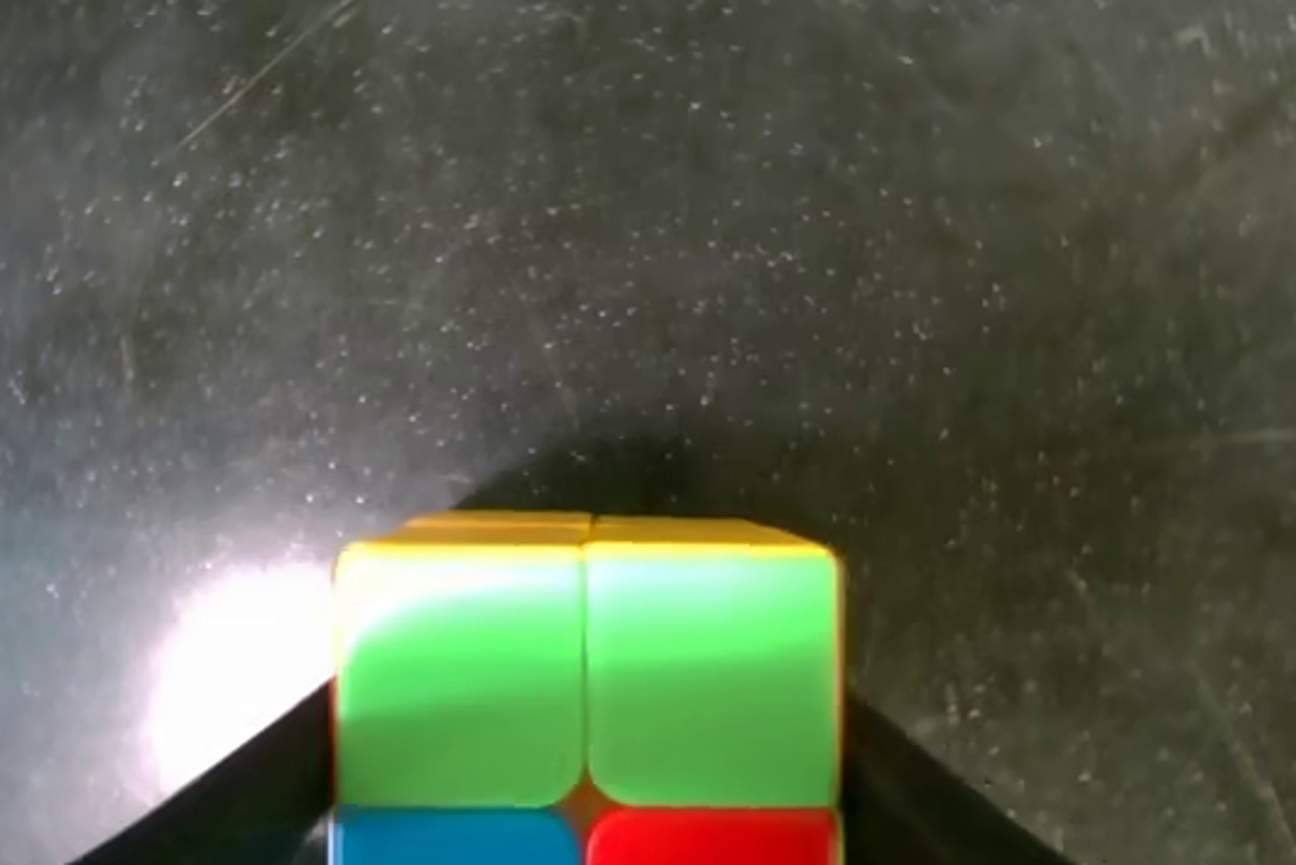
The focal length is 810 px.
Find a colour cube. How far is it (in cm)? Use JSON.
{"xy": [589, 702], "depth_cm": 7.3}
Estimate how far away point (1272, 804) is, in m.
0.125
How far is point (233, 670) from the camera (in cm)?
12.9
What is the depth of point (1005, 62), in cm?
13.2
